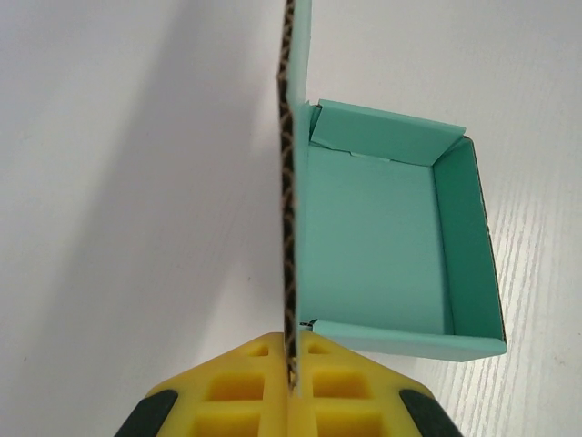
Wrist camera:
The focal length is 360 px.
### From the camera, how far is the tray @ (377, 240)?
About 9.2 in

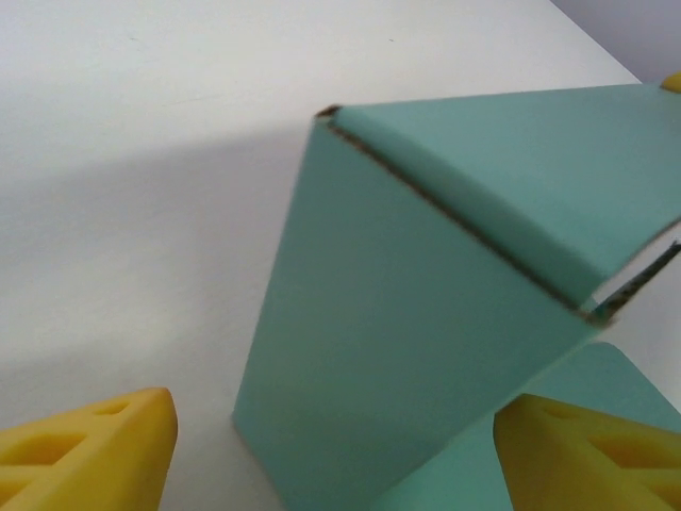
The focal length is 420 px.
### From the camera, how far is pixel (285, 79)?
About 9.1 in

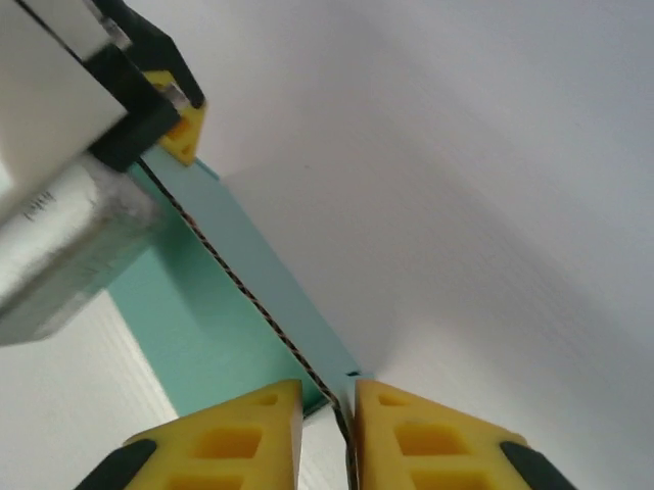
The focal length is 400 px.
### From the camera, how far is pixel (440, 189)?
About 8.7 in

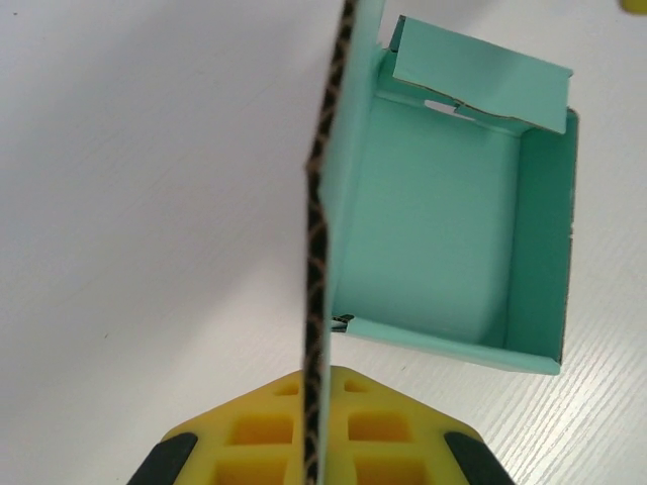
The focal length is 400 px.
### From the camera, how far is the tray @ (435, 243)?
About 9.0 in

